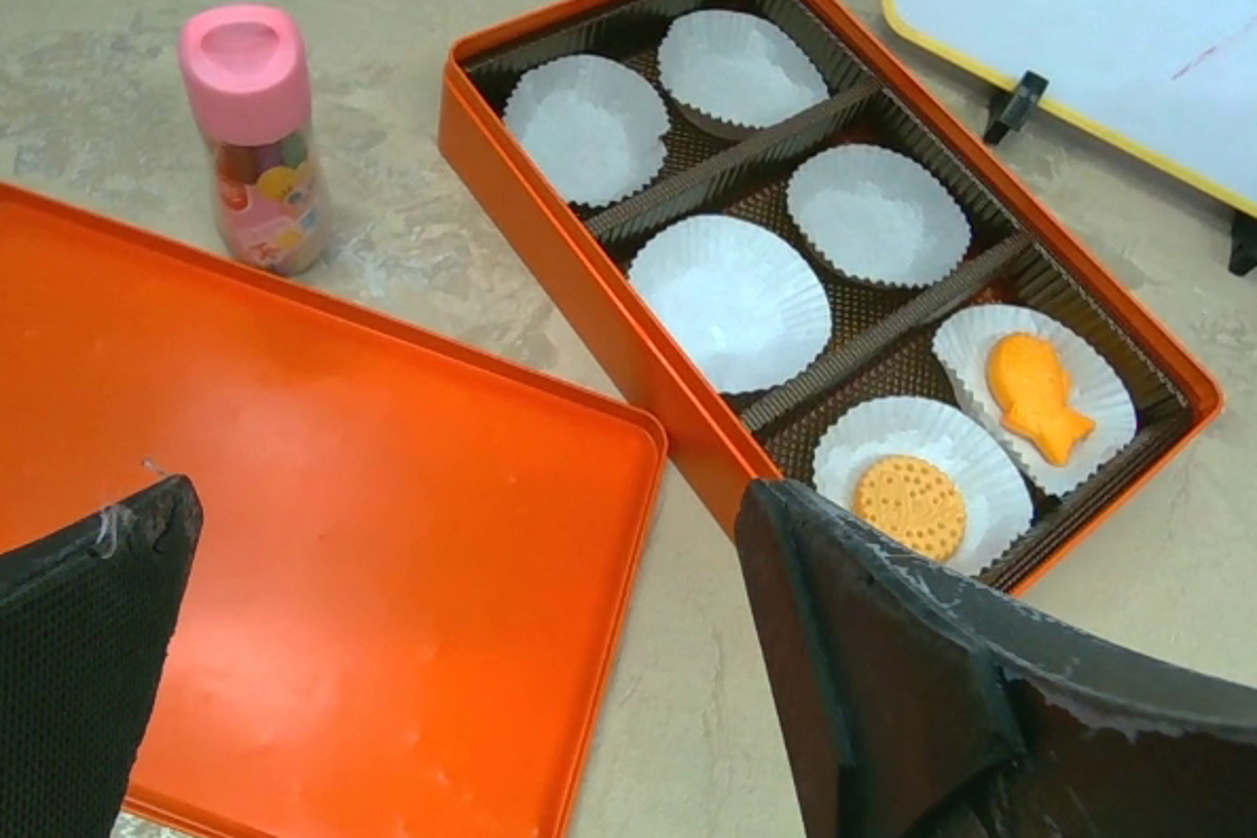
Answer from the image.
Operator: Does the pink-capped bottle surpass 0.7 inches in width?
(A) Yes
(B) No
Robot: A
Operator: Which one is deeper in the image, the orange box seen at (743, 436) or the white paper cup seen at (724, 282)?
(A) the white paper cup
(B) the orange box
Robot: A
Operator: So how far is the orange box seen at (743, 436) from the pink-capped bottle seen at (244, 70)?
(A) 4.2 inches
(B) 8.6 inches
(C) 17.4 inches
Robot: B
